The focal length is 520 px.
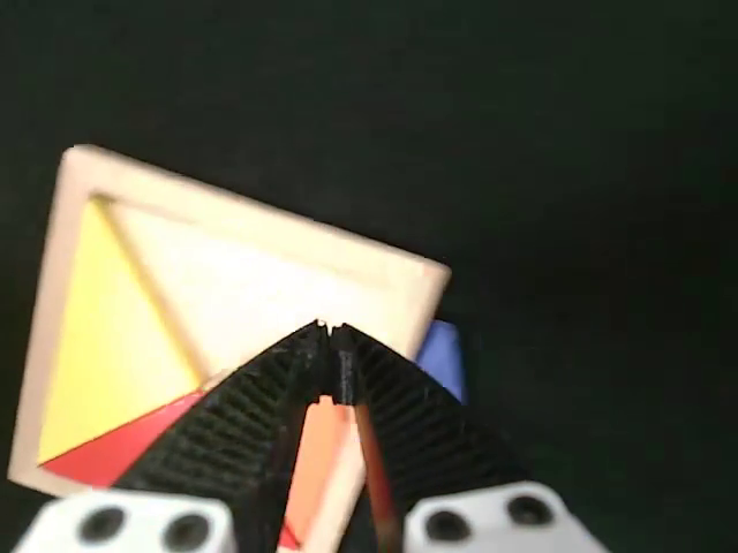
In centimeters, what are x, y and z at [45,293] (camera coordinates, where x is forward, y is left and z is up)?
(17.4, 10.5, -0.8)

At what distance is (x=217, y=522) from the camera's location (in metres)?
0.073

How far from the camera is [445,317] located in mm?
171

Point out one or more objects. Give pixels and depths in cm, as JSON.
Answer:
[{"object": "tray", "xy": [248, 225], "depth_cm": 16.7}]

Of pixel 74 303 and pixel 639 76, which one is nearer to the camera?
pixel 639 76

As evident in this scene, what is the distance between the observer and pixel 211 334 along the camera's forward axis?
0.178 m

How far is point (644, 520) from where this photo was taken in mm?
183

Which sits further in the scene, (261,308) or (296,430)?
(261,308)

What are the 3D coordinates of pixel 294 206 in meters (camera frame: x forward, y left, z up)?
(0.167, 0.022, 0.020)

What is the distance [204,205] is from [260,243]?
0.021m

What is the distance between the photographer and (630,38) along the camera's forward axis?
15.0cm

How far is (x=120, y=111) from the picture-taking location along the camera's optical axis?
16.5 cm

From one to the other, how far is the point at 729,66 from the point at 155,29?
169mm

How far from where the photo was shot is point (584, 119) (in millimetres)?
156

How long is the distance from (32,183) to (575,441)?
20.0 centimetres

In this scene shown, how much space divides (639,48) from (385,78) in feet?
0.239

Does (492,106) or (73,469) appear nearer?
(492,106)

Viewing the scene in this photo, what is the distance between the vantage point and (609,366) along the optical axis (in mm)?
171
